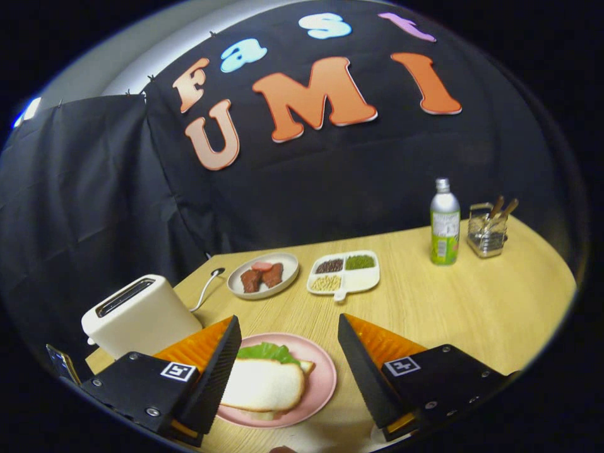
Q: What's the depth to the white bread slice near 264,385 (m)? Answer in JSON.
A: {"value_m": 0.180}
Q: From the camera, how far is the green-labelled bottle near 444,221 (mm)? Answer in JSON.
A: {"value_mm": 323}
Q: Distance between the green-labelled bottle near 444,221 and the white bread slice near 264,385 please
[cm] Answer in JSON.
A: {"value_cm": 41.9}
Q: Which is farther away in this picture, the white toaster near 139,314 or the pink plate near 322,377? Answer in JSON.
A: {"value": "white toaster"}
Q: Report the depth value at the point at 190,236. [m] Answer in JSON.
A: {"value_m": 1.053}
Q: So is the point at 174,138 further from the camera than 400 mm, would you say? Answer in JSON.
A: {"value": true}
